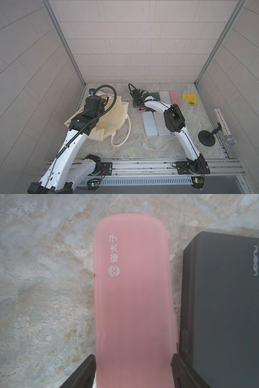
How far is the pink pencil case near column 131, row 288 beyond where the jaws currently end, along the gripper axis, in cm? 3.3
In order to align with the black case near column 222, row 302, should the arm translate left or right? right
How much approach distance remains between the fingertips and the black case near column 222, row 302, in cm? 2.4
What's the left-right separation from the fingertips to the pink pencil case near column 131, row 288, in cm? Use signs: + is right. -0.3
